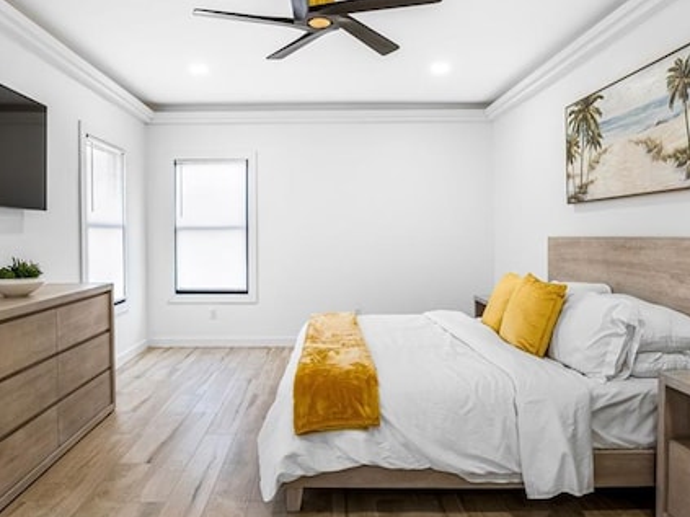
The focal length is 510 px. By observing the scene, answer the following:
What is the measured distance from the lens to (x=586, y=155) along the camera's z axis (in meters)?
3.66

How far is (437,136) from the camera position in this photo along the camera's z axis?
5.57 meters

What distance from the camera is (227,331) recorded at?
5637 mm

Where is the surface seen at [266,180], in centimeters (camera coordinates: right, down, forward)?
(-86, -86, 554)

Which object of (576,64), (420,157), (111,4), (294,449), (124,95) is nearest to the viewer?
(294,449)

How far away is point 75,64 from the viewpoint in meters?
3.66

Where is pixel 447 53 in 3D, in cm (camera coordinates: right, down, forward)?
(79, -159, 391)

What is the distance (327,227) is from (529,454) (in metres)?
3.64

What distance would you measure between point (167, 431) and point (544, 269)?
319cm

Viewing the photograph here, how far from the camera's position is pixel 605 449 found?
7.81ft

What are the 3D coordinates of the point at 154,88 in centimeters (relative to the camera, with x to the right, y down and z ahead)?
(-183, -162, 474)

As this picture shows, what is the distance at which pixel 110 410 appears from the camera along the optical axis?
3551 millimetres

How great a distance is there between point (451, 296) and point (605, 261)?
94.9 inches

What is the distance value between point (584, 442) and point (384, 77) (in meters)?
3.32

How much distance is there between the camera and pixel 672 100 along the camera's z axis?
2.76m

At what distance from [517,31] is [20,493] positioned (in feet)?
13.1

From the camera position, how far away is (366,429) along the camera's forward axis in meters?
2.33

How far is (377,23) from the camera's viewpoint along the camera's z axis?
333 cm

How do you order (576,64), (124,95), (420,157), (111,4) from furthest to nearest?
(420,157), (124,95), (576,64), (111,4)

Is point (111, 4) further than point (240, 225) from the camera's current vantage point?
No

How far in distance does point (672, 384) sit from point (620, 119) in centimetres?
177

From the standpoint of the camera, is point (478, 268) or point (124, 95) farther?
point (478, 268)

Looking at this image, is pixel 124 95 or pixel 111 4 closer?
pixel 111 4
